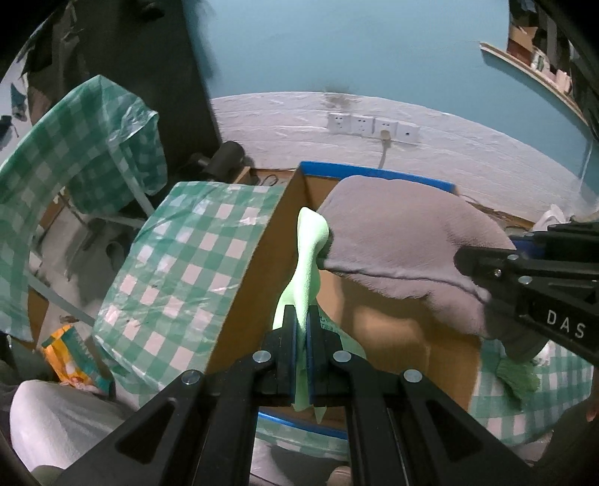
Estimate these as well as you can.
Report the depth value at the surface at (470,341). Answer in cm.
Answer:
That's 16.0 centimeters.
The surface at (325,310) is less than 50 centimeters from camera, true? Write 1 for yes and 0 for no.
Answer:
1
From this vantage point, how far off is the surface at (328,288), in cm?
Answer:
It's 32.1 centimeters away.
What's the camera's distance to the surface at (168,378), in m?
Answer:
I'd say 0.254 meters.
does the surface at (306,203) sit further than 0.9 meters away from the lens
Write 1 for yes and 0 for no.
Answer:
0
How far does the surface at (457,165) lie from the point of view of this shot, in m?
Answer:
Around 0.719 meters.
